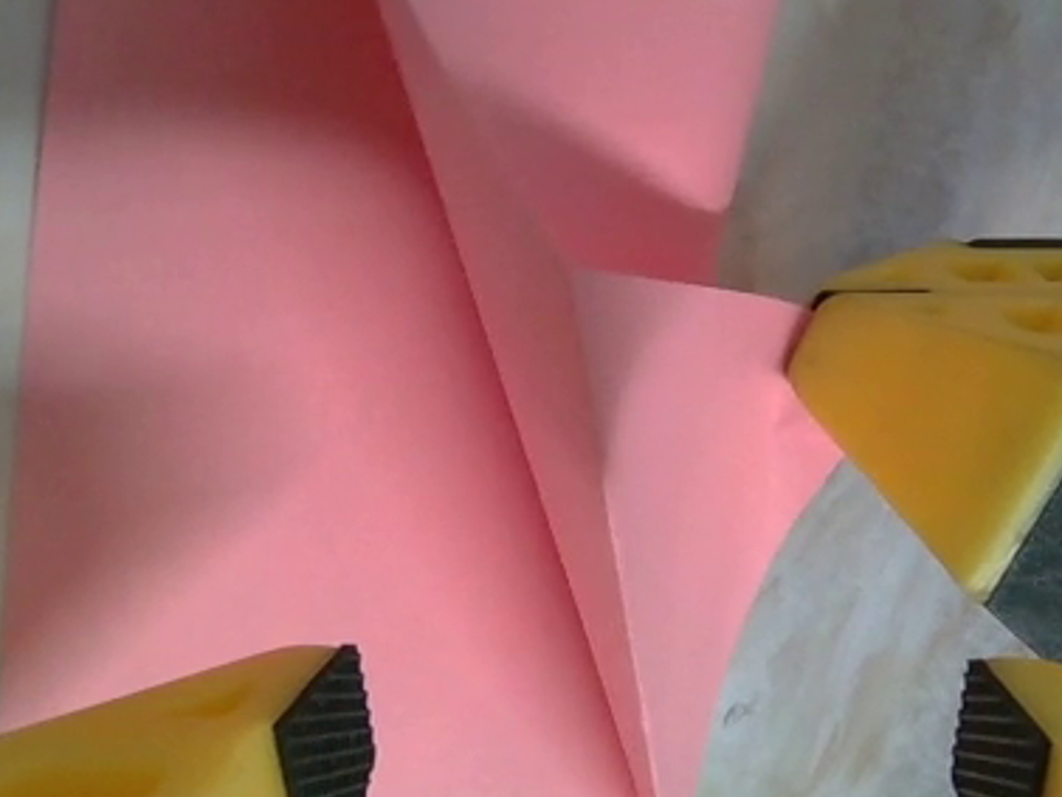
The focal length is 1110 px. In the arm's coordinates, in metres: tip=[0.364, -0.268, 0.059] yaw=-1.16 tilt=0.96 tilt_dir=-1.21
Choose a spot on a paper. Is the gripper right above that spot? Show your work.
Paper: pixel (387, 375)
Spot straight below the gripper: (324, 517)
Offset right in the image ≈ 0.010 m
Offset up in the image ≈ 0.012 m
Image right, in the arm's axes = (cos(yaw), sin(yaw)) = (cos(-1.16), sin(-1.16)) = (0.399, -0.917)
Image up, in the arm's axes = (-sin(yaw), cos(yaw)) = (0.917, 0.399)
Move = offset right * image right + offset up * image up = 0.010 * (0.399, -0.917) + 0.012 * (0.917, 0.399) = (0.015, -0.004) m
Goal = tip + move = (0.364, -0.268) + (0.015, -0.004) = (0.379, -0.272) m
Distance to move = sqrt(0.015^2 + (-0.004)^2) = 0.016 m
Lined up (within 0.02 m)? 0.016 < 0.02, so yes
